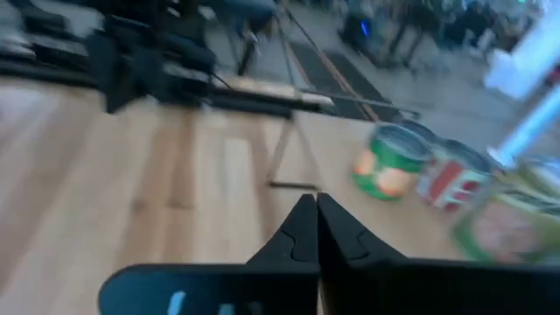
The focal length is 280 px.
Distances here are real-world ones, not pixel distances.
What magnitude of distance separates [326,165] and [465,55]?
5084 mm

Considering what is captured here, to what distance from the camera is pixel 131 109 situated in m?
0.542

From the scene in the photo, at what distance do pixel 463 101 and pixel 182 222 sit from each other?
4.630m

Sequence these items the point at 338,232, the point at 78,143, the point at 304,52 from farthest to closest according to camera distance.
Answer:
the point at 304,52 → the point at 78,143 → the point at 338,232

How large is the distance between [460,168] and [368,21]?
460.8cm

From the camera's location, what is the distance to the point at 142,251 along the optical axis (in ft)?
1.095

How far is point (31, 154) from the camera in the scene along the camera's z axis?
0.397 metres

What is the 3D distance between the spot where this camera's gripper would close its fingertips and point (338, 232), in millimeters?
36

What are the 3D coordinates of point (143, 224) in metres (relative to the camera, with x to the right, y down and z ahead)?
(-0.182, 0.083, 0.361)

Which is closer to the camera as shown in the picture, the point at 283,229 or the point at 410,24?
the point at 283,229

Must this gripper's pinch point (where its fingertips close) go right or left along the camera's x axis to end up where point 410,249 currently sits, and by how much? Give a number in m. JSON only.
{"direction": "right", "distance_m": 0.102}

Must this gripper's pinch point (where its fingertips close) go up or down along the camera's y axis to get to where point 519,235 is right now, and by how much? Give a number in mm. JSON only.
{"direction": "down", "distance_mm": 45}

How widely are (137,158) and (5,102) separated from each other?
0.245m

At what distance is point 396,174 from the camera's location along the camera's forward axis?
27.7cm

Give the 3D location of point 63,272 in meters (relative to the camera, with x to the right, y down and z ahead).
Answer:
(-0.232, 0.118, 0.293)

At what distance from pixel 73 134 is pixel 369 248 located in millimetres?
529

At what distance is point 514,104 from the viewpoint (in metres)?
4.260

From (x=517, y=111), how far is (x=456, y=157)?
5.106 m

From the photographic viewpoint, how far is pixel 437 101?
3.740m

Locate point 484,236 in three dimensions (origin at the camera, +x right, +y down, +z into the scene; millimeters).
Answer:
(181, 70, 253)

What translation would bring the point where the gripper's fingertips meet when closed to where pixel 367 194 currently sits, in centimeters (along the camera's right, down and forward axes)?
(7.7, 1.8, 18.7)

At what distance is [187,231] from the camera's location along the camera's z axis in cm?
37.2

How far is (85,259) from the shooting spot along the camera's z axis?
30.8cm

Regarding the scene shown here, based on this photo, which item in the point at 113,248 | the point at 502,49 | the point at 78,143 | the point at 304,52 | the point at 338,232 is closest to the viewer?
the point at 338,232

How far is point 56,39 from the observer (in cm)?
30.9

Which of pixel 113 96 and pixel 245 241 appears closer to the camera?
pixel 113 96

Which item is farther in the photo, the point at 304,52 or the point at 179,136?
the point at 304,52
